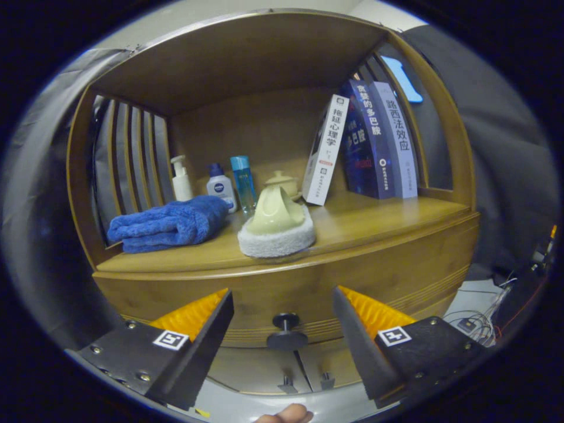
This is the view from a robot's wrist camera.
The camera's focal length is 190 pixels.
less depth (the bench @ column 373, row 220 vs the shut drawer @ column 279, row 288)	shut drawer
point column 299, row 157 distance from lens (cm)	50.8
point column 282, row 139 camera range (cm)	49.7
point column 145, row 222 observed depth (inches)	8.7
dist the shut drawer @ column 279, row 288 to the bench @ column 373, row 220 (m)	0.138
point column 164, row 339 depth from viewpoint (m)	0.055
